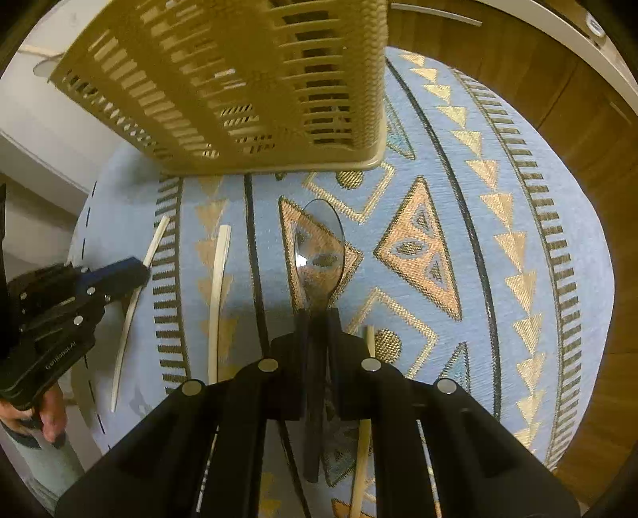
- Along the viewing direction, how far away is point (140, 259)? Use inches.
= 6.4
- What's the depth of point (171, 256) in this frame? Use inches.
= 6.2
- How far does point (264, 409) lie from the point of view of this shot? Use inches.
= 2.5
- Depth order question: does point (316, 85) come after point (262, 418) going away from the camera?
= yep
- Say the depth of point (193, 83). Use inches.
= 3.1
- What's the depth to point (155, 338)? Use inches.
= 5.7
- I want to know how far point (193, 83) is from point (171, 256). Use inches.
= 4.8
